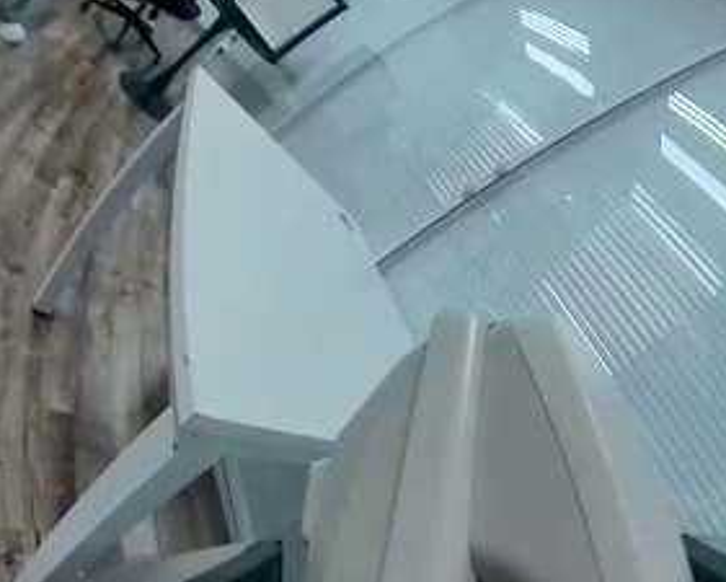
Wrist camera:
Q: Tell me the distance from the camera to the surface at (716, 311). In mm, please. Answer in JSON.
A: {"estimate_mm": 580}
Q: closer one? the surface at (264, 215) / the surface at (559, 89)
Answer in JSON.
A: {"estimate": "surface at (264, 215)"}
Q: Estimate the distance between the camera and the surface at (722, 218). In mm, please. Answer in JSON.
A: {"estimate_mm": 644}
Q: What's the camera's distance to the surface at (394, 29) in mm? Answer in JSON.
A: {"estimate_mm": 1856}
